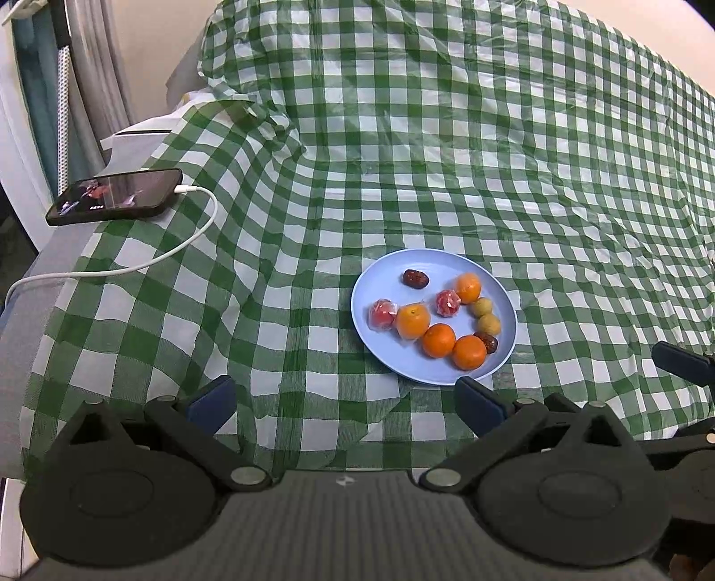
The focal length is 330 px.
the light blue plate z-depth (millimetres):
416
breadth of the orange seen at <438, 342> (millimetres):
34
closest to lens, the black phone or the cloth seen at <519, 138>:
black phone
